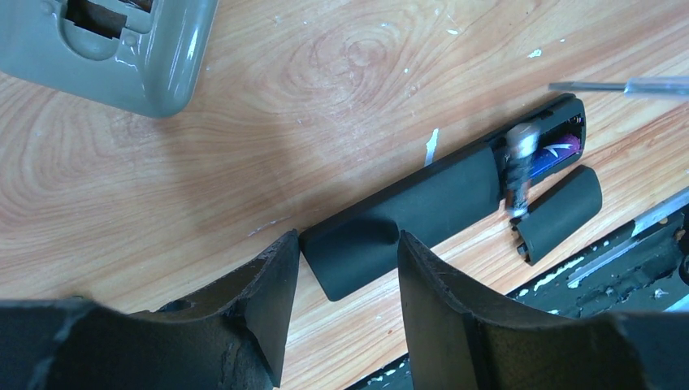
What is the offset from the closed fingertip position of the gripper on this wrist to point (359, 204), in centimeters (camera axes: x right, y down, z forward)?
(0.5, -1.5, 0.5)

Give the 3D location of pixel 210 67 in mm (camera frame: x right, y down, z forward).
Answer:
(-47, -44, 117)

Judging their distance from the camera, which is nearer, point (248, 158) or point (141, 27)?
point (141, 27)

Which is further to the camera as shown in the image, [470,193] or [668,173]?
[668,173]

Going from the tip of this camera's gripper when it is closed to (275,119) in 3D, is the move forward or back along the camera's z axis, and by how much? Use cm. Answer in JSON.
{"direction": "back", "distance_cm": 1.9}

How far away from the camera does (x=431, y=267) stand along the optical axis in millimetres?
103

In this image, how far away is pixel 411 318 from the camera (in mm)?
116

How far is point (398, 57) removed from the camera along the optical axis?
0.452 ft

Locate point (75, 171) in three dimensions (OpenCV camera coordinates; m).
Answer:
(-0.091, -0.009, 0.114)

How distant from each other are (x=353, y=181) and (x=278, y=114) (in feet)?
0.14

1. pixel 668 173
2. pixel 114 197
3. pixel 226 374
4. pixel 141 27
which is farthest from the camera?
pixel 668 173

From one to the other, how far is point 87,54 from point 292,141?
0.07 metres

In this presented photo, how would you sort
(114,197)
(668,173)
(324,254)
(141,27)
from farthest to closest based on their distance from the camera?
(668,173) > (324,254) > (114,197) > (141,27)

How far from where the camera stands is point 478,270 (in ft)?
0.66

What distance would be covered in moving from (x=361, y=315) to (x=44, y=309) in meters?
0.16

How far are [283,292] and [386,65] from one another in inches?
3.65

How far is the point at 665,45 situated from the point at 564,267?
138 millimetres

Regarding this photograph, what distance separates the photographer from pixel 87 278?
12.9 cm

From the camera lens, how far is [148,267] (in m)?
0.14

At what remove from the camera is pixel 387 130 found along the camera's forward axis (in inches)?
5.83

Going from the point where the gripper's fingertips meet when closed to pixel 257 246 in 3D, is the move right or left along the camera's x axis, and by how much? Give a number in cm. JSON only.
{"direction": "left", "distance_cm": 3.8}

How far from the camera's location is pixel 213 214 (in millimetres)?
136

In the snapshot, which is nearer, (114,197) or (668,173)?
(114,197)

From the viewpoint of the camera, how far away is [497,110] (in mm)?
164

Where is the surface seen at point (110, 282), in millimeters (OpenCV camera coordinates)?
(-92, 32, 132)

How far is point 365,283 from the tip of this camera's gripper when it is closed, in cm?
2.8
